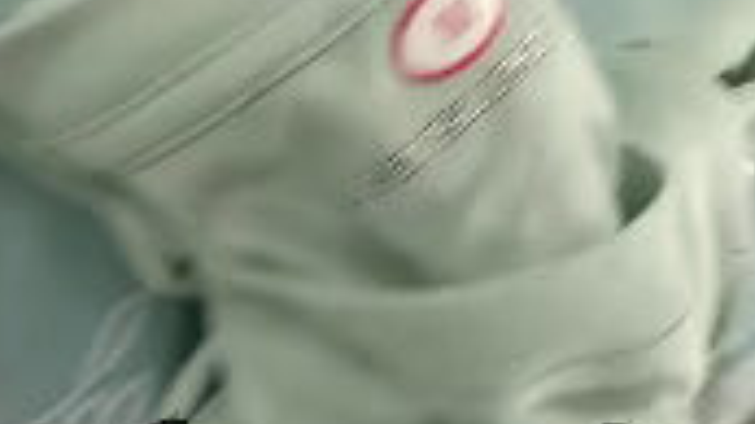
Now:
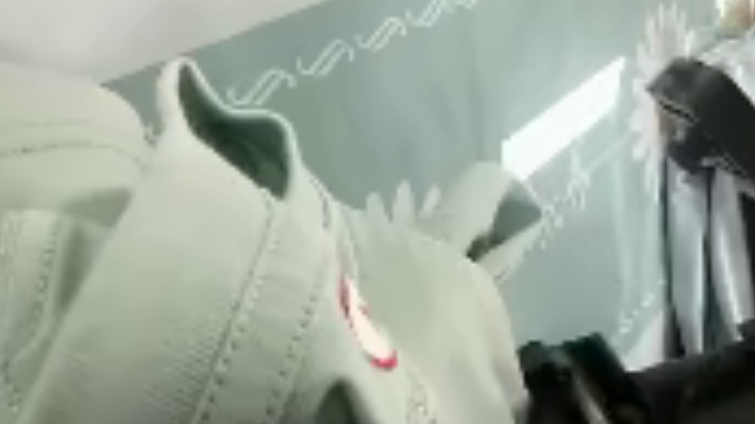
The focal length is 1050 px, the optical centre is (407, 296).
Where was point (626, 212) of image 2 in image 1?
out of view
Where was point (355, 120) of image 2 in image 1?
out of view
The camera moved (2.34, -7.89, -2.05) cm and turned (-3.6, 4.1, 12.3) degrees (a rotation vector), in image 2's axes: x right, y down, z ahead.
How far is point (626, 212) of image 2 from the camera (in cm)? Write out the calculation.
Match in image 1: out of view, so can't triangulate
Depth by eye ≈ 60.4 cm
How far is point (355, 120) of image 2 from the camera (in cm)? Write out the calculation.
Match in image 1: out of view, so can't triangulate
Depth by eye ≈ 37.2 cm
